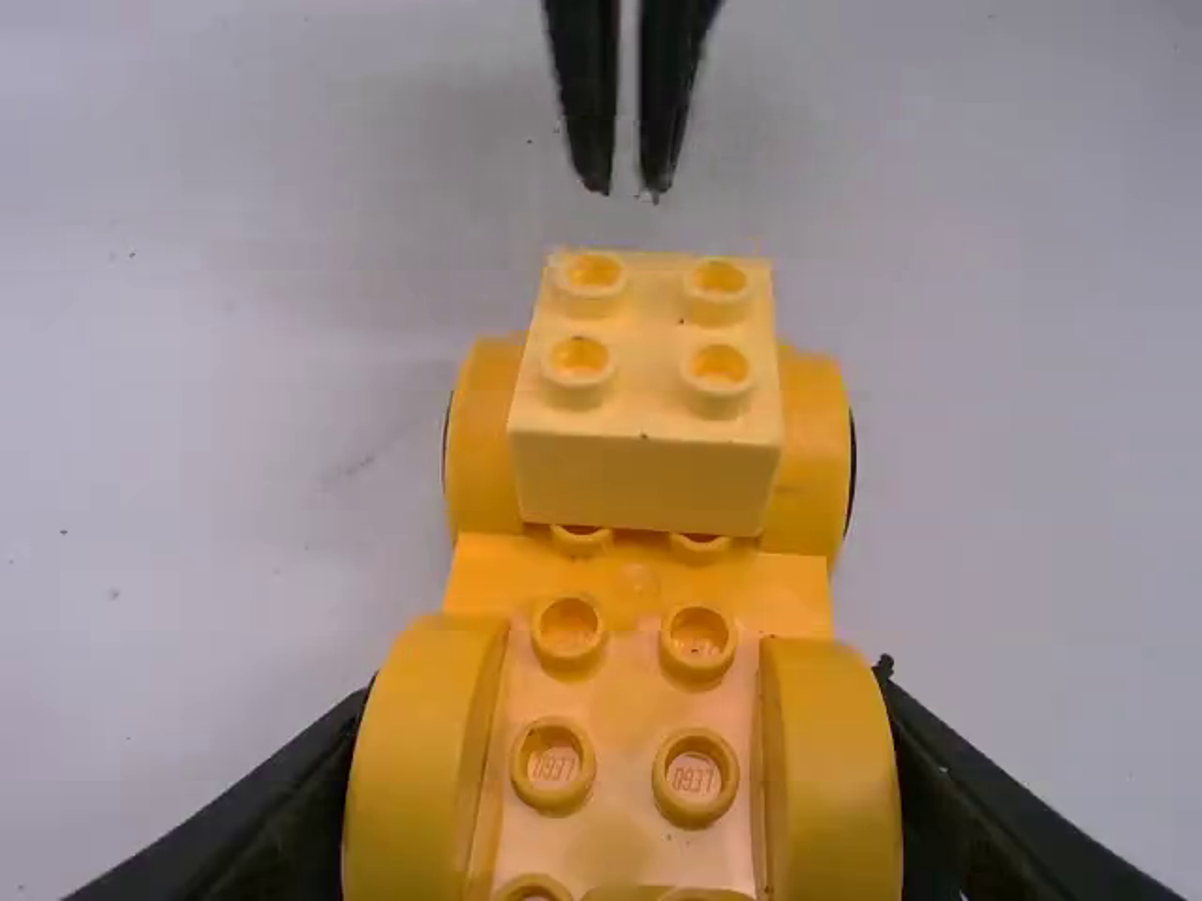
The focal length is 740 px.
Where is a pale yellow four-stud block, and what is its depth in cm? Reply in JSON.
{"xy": [647, 485], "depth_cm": 9.0}
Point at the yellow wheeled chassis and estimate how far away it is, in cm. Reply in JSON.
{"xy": [432, 768], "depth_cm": 7.3}
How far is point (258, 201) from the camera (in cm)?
18.1
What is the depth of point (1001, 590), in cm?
12.1
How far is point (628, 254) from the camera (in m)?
0.102
